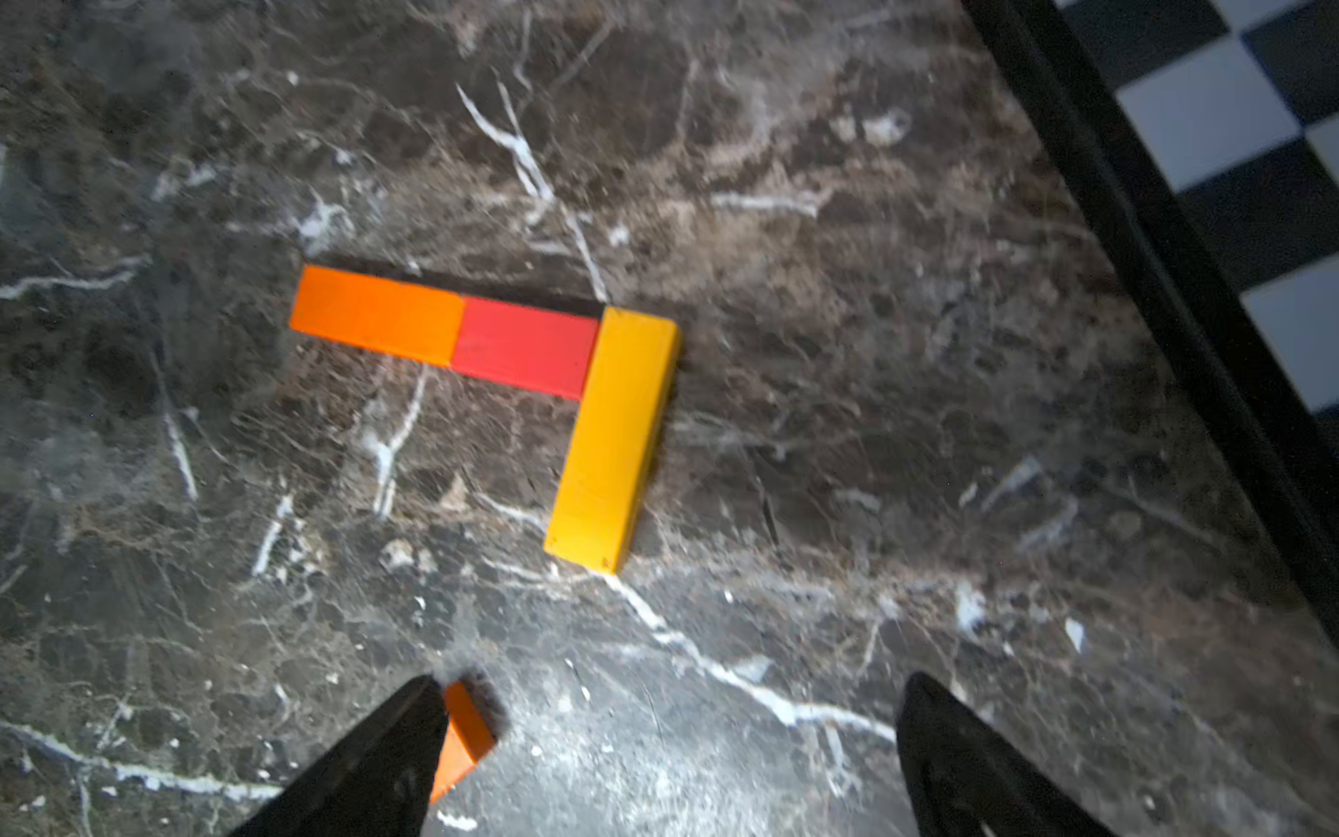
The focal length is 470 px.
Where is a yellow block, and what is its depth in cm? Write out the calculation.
Pixel: (630, 376)
Edge pixels: (574, 430), (651, 450)
Size in pixels = √((651 - 574)² + (450 - 430)²) = 80 px
Real size ≈ 3.1 cm
Distance = focal length × real size / size in pixels = 470 × 3.1 / 80 = 18.2 cm
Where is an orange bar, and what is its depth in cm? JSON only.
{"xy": [369, 312], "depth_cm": 20.6}
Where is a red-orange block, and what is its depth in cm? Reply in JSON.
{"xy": [523, 347], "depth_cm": 18.8}
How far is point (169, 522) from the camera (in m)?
0.237
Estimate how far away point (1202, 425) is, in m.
0.149
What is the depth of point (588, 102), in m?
0.210
